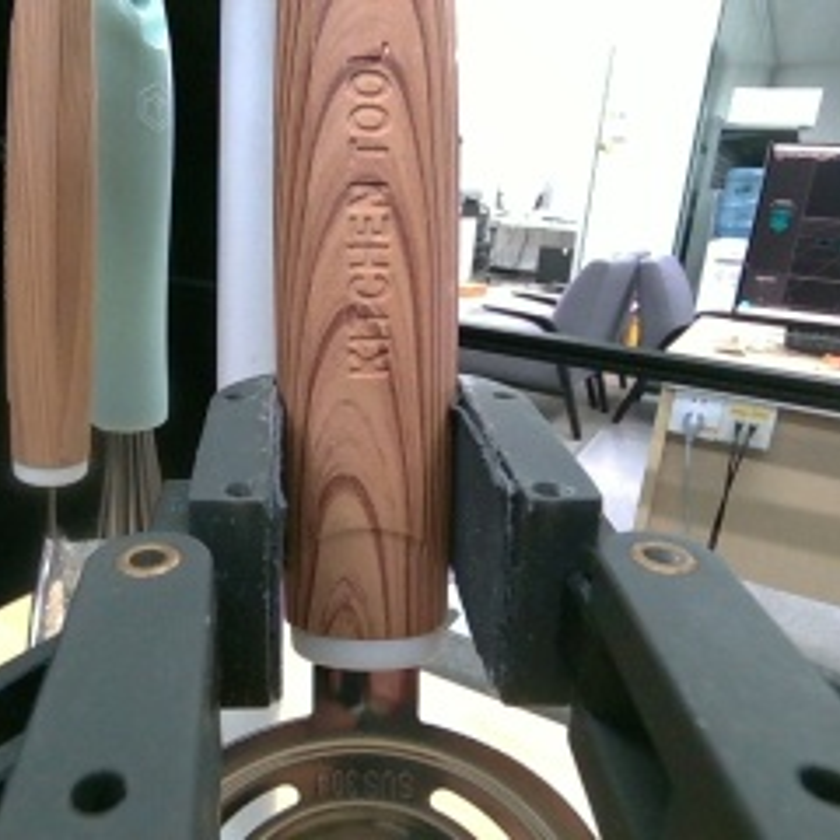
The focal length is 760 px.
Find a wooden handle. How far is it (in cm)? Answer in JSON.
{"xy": [50, 50], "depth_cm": 13.8}
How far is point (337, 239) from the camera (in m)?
0.10
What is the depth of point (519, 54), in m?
4.44
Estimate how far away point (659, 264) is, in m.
3.36
